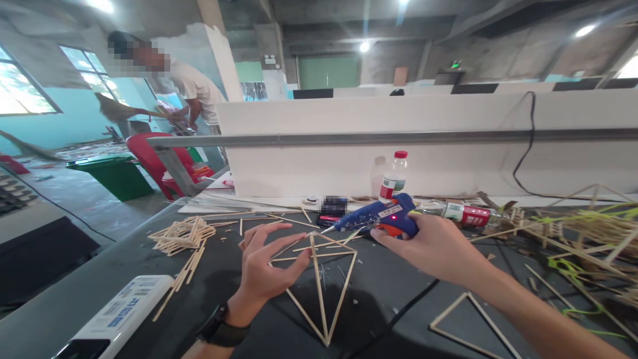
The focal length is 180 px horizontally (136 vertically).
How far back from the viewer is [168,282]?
0.323m

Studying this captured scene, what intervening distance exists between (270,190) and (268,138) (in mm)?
239

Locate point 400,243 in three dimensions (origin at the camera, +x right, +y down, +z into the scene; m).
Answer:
(0.098, 0.103, 0.214)

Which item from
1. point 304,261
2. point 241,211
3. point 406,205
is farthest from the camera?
point 241,211

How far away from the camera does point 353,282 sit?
0.332 meters

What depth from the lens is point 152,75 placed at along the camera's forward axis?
22.311 ft

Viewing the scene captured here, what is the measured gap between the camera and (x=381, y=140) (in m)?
0.602

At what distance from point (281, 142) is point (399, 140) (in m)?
0.374

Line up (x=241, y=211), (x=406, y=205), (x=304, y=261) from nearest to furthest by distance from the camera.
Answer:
(x=406, y=205) → (x=304, y=261) → (x=241, y=211)

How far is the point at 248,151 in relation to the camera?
1.958ft

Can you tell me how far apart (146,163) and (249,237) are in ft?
5.904

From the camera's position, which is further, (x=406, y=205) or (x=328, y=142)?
(x=328, y=142)

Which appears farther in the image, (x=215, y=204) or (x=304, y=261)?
(x=215, y=204)

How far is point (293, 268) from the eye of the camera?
242 mm

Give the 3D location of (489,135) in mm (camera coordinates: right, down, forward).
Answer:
(529, -178, 585)

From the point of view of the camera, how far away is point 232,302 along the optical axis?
9.15 inches

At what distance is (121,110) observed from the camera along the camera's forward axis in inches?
58.95

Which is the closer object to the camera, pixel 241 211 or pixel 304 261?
pixel 304 261

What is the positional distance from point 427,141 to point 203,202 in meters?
0.792

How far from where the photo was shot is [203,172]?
1.650 metres

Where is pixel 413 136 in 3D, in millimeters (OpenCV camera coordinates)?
(299, -179, 591)

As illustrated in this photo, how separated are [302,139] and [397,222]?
0.436 meters

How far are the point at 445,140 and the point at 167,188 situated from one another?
85.45 inches
